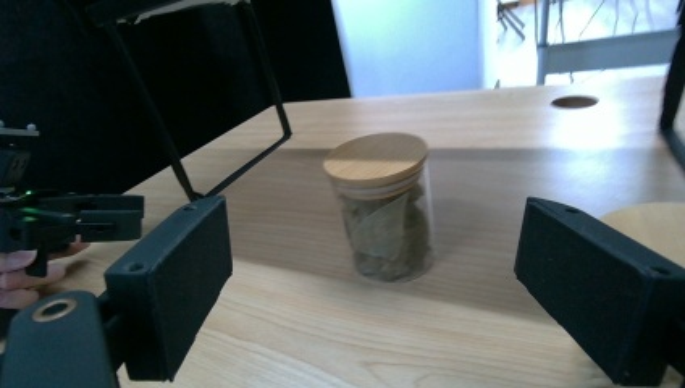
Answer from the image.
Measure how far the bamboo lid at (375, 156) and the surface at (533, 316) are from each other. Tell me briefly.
Just about 13.0 cm.
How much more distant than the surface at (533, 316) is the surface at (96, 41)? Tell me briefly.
The surface at (96, 41) is 89.0 cm farther back.
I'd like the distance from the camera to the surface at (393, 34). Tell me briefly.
About 179.2 cm from the camera.
